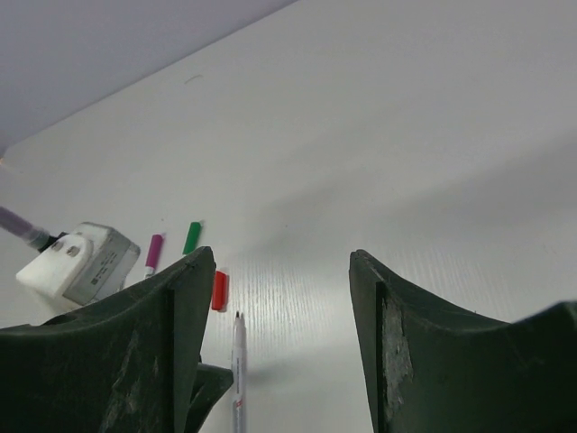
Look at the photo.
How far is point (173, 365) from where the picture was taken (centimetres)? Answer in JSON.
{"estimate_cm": 10.4}
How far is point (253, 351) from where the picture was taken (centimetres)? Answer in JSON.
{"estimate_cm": 33.8}
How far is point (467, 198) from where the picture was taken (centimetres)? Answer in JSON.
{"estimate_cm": 31.5}
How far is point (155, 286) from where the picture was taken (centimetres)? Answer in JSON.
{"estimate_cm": 10.2}
